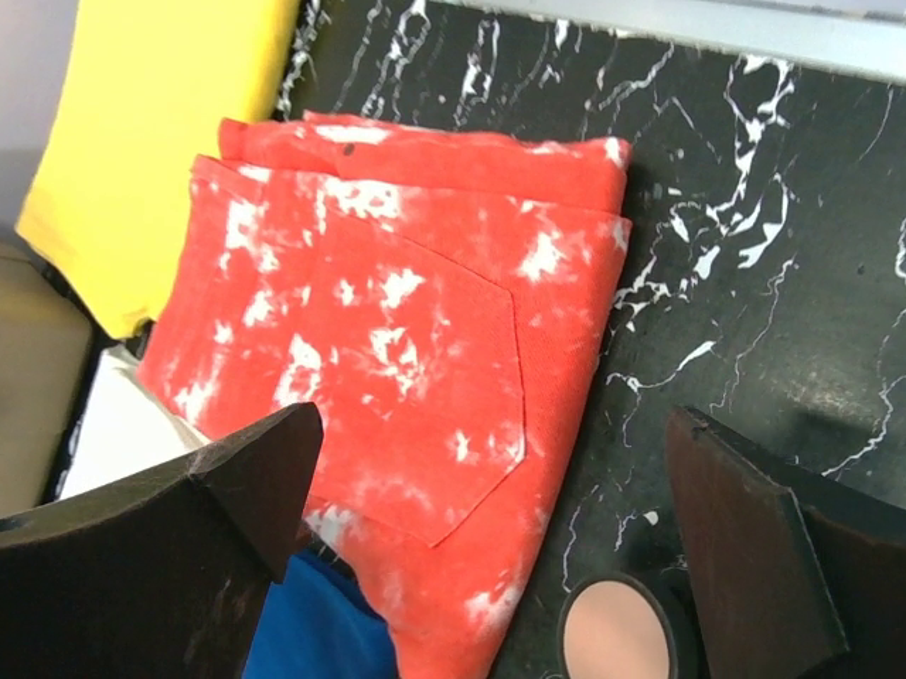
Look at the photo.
<question>In the image, should the yellow cloth at pixel (159, 128) move up or down to reach the round peach compact at pixel (612, 637)?</question>
<answer>Down.</answer>
<question>to avoid bumping into the yellow cloth at pixel (159, 128), should the gripper go left or right?</question>
<answer>Right.</answer>
<question>Which side of the image would the yellow cloth at pixel (159, 128) move toward on its way to the round peach compact at pixel (612, 637), the left or the right?</question>
<answer>Right.</answer>
